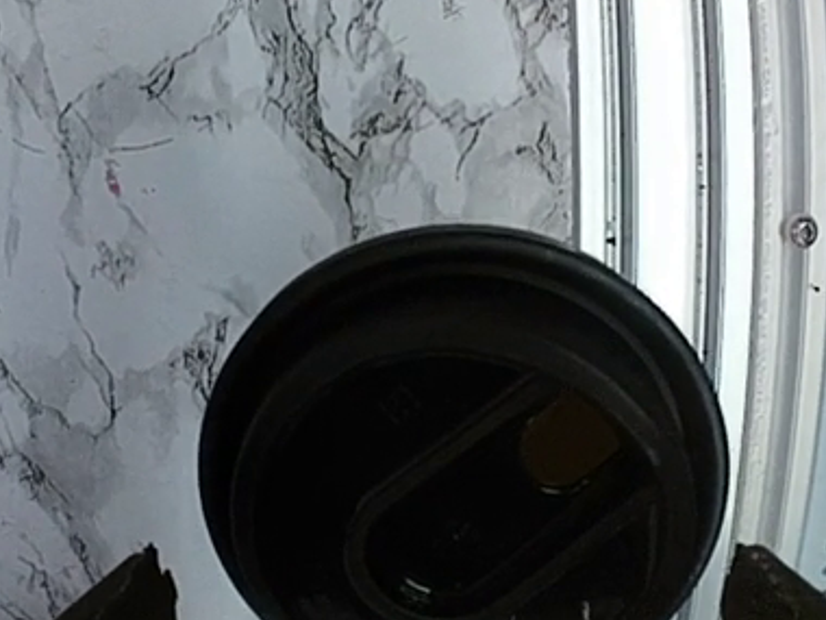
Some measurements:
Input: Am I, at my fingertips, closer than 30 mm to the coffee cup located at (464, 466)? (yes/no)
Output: Yes.
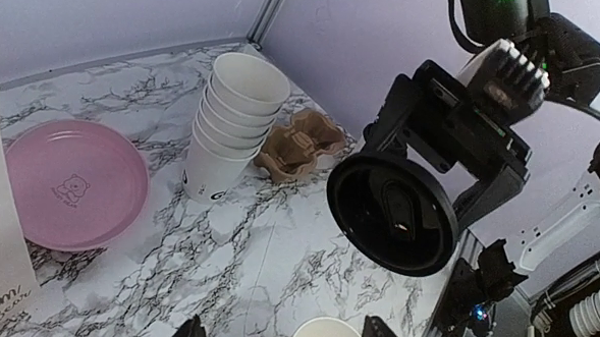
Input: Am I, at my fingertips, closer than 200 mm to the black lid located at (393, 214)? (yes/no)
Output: Yes.
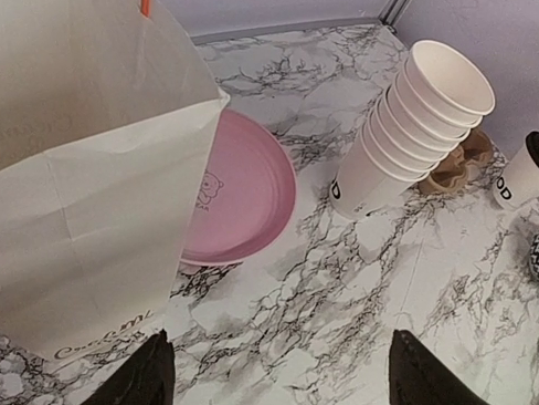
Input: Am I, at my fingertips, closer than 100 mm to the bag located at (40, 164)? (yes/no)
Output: Yes.
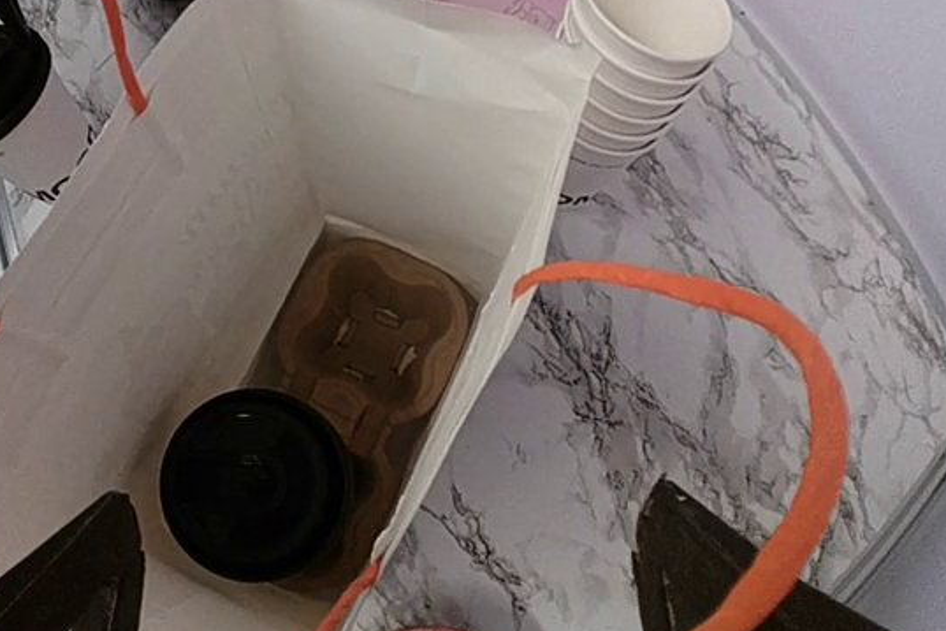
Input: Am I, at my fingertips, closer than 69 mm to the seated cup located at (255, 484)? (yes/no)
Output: No.
